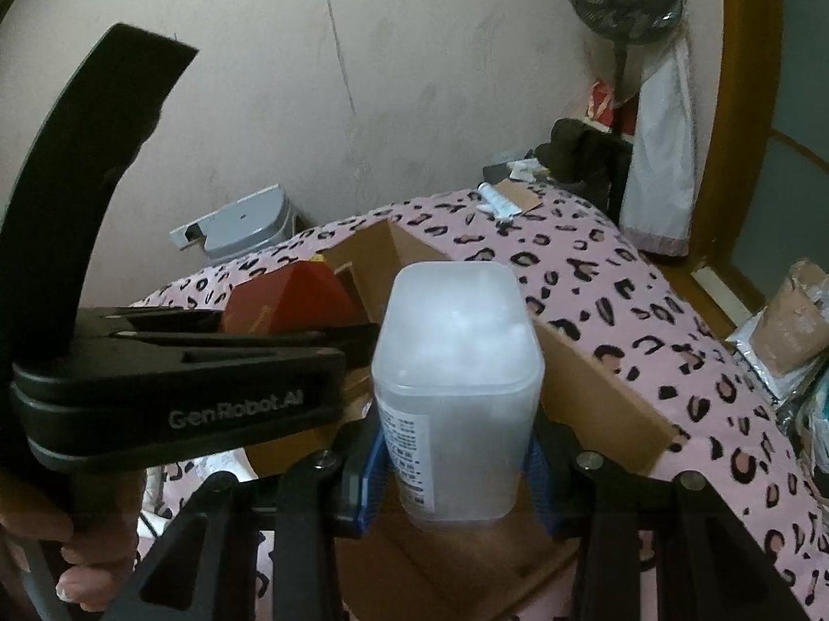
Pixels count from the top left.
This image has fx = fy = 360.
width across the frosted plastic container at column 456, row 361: 3.8cm
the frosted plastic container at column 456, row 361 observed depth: 8.0cm
